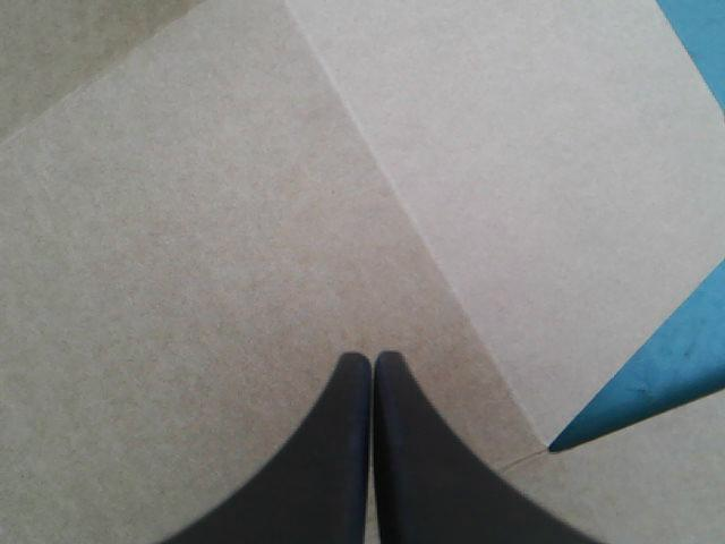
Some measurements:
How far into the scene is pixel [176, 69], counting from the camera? approximately 21.9 centimeters
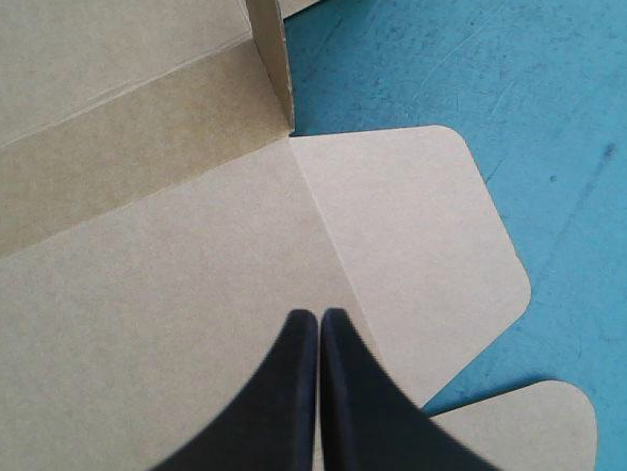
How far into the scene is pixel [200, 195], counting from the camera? approximately 34.8 centimeters
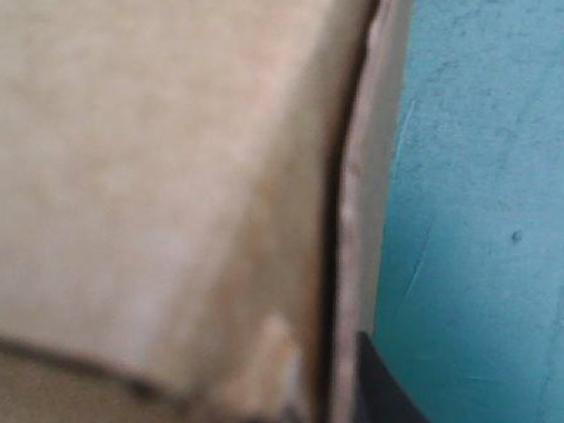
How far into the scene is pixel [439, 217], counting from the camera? approximately 23.9 centimeters
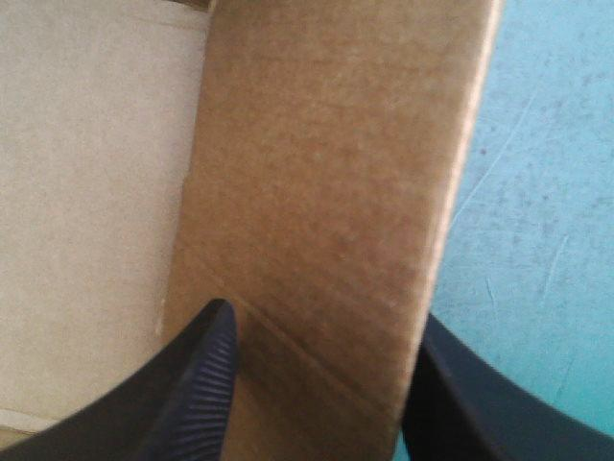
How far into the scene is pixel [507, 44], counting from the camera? approximately 17.9 centimeters
